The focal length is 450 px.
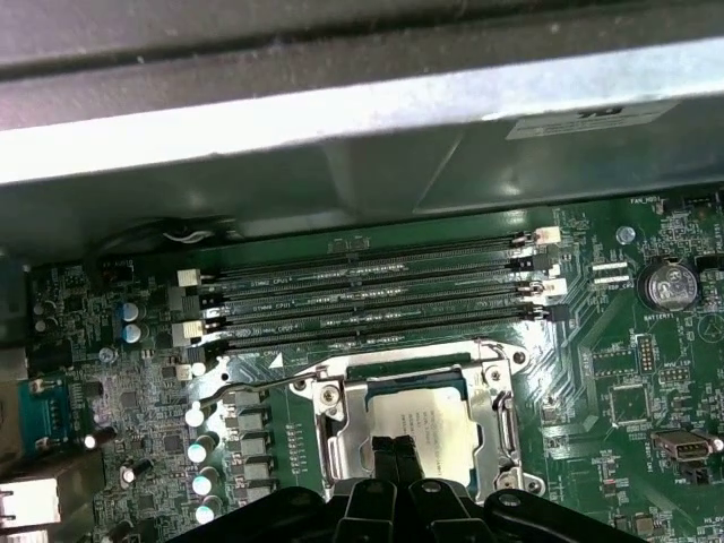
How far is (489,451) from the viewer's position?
184 mm

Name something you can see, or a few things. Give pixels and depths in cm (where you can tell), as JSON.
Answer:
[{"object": "thin wire lever", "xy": [255, 388]}, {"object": "coin battery", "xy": [668, 283], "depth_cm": 18.5}, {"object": "chip", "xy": [439, 415], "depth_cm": 18.4}, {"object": "case wall", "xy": [341, 125], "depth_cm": 4.4}]

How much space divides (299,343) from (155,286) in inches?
2.65

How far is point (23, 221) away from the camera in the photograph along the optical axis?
0.12m

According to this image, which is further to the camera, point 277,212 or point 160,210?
point 277,212

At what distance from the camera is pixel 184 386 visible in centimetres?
19.3

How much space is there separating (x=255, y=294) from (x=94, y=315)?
72 mm

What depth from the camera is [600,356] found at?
7.52 inches

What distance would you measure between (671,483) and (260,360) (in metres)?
0.18

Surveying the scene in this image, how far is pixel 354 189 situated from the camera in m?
0.13

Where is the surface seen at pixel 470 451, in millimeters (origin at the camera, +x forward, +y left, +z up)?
(184, -45, -72)

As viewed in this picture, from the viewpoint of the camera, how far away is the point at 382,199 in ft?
0.49

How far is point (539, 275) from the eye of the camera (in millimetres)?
181

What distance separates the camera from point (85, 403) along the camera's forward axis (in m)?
0.19

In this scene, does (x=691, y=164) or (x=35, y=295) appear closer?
(x=691, y=164)

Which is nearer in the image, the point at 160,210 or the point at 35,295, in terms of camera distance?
the point at 160,210

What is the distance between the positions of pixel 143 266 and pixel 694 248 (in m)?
0.24

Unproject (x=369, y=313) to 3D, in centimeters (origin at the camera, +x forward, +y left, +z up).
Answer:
(19.0, -0.4, -1.5)
